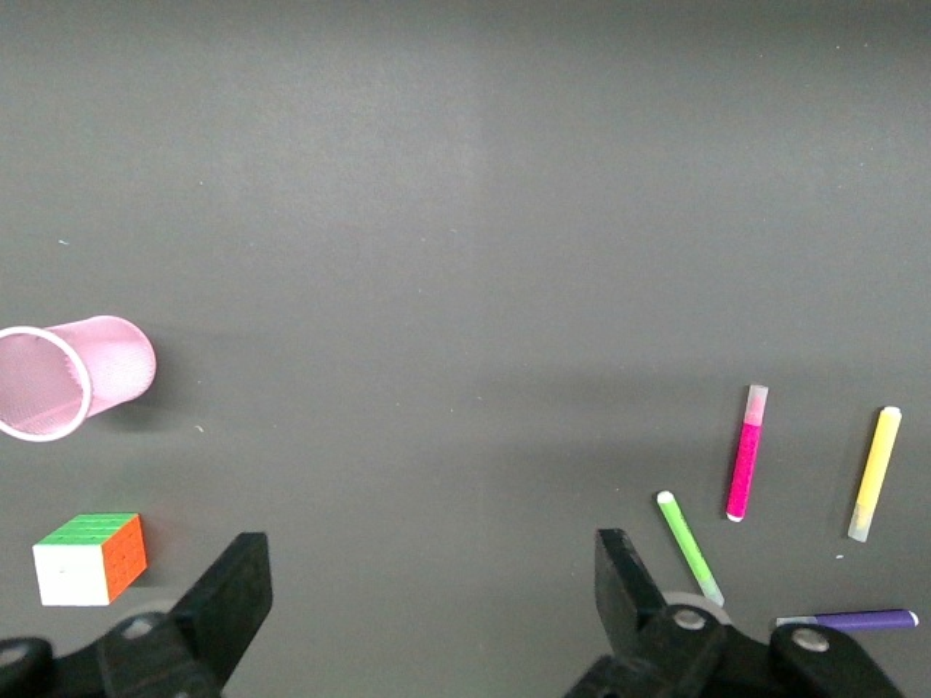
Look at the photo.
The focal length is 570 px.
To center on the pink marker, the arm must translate right.
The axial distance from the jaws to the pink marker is 13.8 inches.
